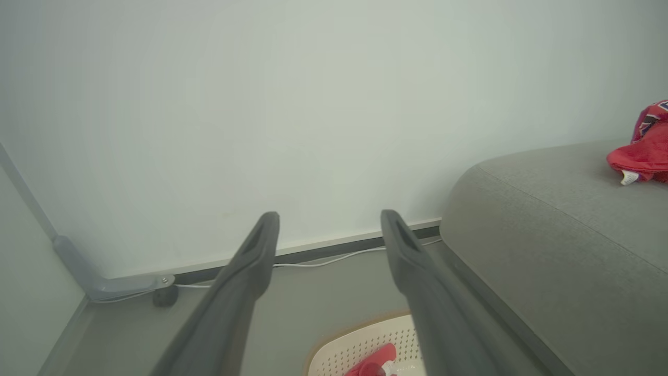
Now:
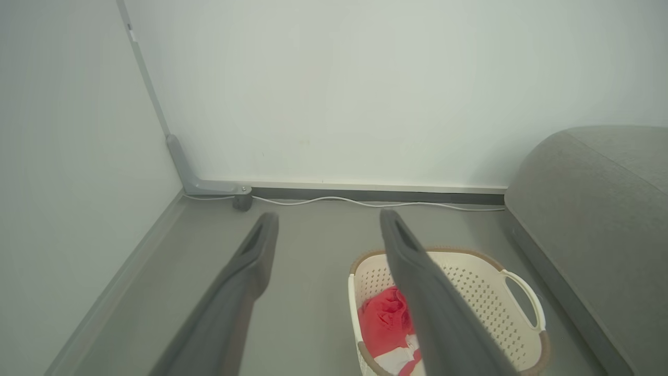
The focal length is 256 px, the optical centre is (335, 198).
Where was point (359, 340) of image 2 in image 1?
out of view
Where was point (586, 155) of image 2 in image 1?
[503, 189]
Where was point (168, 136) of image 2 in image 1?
[54, 238]
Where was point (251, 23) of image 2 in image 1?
[142, 102]
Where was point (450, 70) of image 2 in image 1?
[364, 124]
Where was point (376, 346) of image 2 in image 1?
out of view
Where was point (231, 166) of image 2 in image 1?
[145, 256]
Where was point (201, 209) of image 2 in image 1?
[114, 315]
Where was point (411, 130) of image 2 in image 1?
[340, 184]
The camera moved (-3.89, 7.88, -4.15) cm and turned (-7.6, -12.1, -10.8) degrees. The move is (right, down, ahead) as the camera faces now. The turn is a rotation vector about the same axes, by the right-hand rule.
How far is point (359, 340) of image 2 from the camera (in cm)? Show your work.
Same point in image 1: out of view, so can't triangulate
Estimated depth ~ 35.3 cm
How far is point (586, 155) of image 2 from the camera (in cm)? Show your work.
Same point in image 1: (503, 189)
Lens distortion: too large to triangulate
Estimated depth ~ 48.2 cm
